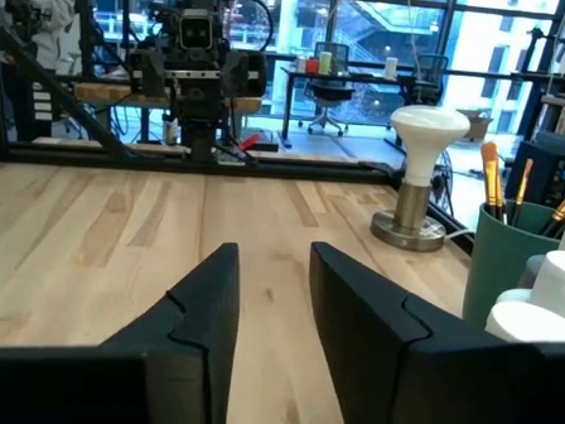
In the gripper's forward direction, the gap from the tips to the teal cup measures 19.0 centimetres.
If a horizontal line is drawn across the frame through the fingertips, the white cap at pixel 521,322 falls below it.
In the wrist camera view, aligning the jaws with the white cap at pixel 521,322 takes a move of 10.9 centimetres right and 5.7 centimetres down.
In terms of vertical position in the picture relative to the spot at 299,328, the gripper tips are further up.
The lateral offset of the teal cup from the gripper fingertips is 19.4 centimetres right.
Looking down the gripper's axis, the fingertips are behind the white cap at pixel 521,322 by 4.9 centimetres.
